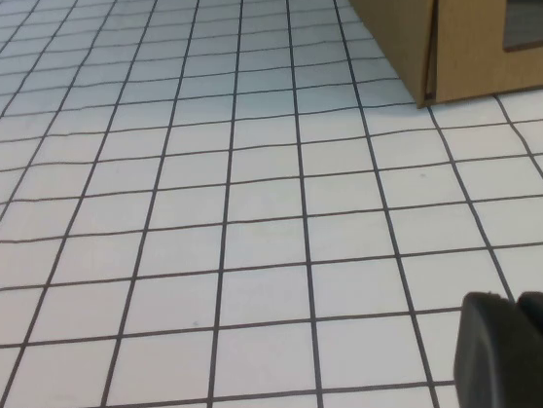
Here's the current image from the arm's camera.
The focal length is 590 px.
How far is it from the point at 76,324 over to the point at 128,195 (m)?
0.105
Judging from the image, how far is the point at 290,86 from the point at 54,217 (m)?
0.209
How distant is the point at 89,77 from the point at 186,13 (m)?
0.148
